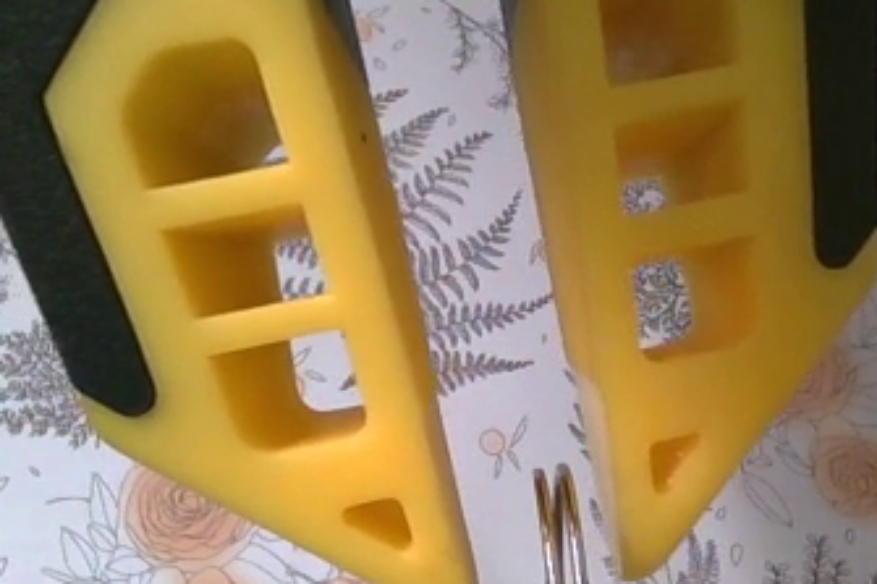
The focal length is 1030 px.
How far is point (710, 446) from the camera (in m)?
0.09
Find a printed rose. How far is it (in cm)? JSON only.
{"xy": [174, 525], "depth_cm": 29.7}
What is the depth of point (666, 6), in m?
0.09
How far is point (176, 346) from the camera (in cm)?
8.1
